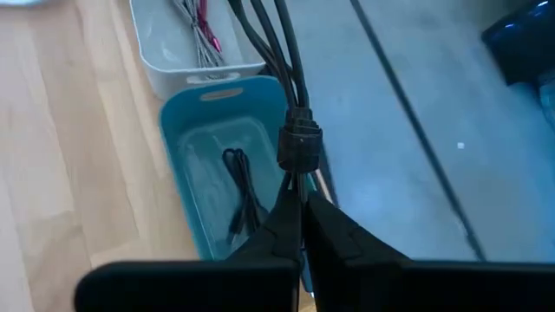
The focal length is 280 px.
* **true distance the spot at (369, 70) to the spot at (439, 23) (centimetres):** 86.2
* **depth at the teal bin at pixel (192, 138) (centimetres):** 33.6
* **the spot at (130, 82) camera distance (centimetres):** 33.2
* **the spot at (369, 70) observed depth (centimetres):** 167.2
